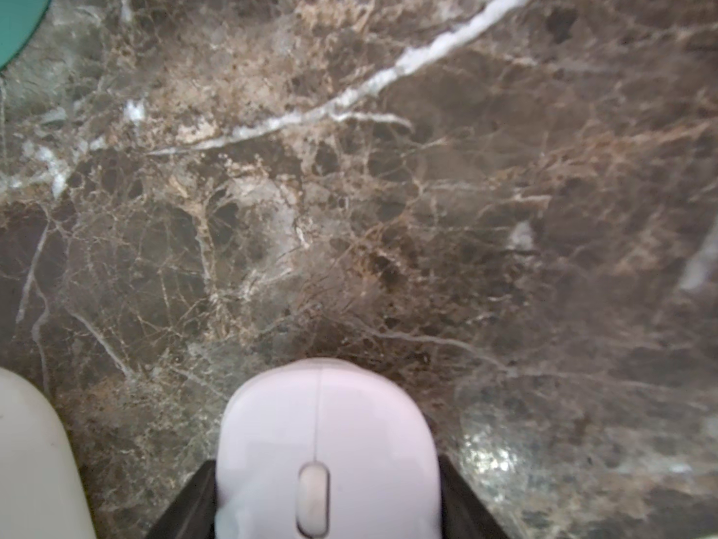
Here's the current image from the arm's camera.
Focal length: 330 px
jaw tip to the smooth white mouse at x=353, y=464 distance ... 1.0 in
